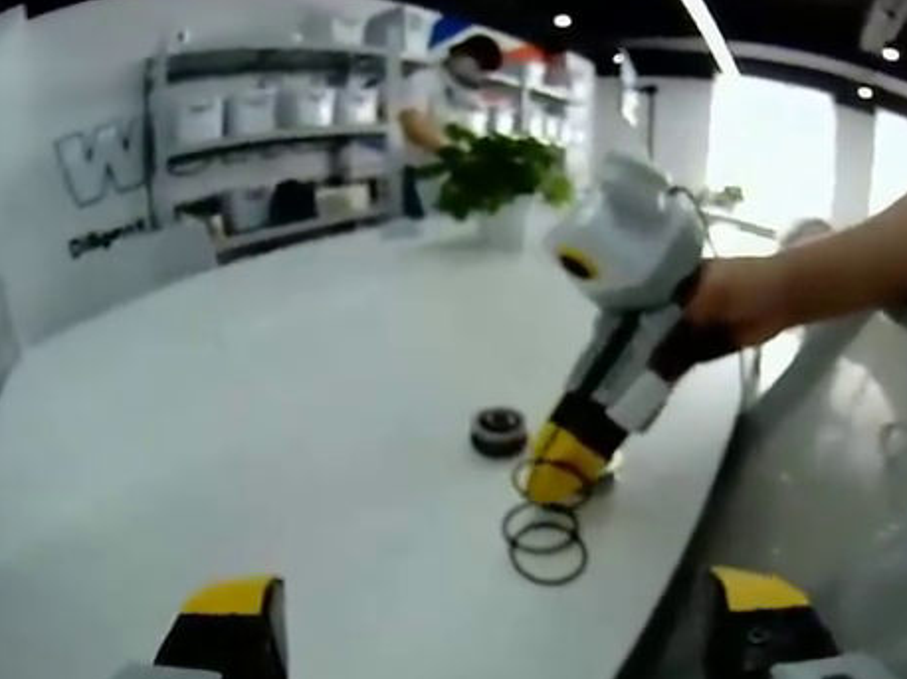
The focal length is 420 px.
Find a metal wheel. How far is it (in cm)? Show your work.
Position in the image: (498, 432)
Edge pixels: (470, 432), (525, 432)
Size in pixels = 525 - 470 = 55 px
True size ≈ 3.9 cm
Distance = focal length · true size / size in pixels = 420 · 3.9 / 55 = 29.8 cm
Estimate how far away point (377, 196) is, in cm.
275.9
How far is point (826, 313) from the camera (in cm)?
20.0
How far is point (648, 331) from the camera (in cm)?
20.9
